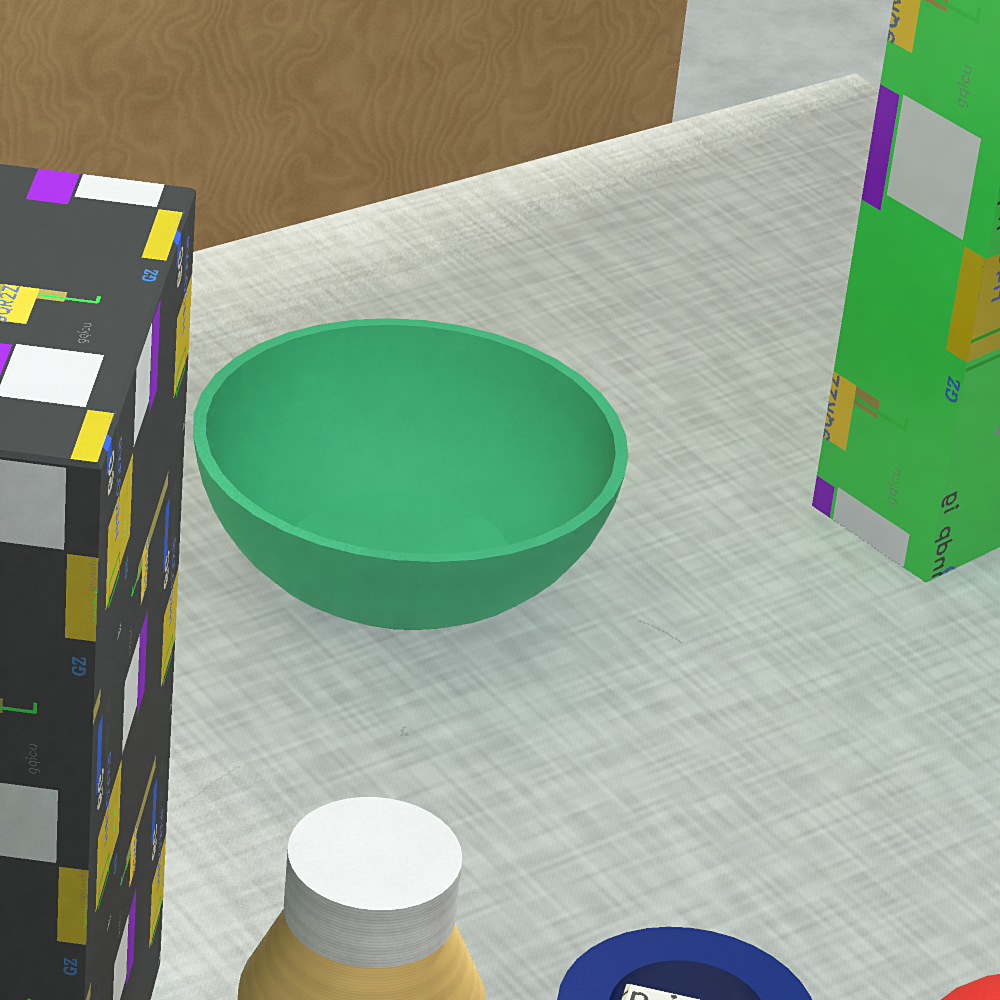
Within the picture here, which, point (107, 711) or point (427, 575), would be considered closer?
point (107, 711)

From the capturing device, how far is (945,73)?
2.791 ft

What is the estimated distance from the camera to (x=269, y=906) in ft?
2.606

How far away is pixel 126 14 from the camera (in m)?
1.079

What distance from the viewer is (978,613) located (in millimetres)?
904

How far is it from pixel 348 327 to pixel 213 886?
17.1 cm

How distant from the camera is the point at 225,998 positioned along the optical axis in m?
0.770

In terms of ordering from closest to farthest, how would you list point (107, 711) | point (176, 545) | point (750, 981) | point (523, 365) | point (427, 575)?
point (107, 711)
point (176, 545)
point (750, 981)
point (427, 575)
point (523, 365)

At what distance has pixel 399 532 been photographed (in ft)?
2.967

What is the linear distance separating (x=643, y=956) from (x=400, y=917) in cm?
13.7

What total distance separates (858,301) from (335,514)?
13.6 centimetres

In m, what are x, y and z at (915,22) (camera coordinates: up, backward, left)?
(0.108, -0.853, -0.094)

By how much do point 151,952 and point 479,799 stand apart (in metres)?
0.101

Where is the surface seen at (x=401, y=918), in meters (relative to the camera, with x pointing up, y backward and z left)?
(-0.071, -0.635, 0.017)

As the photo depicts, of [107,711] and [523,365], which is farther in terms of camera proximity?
[523,365]

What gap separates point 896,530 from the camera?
914mm

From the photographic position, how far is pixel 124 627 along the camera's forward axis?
0.650 m
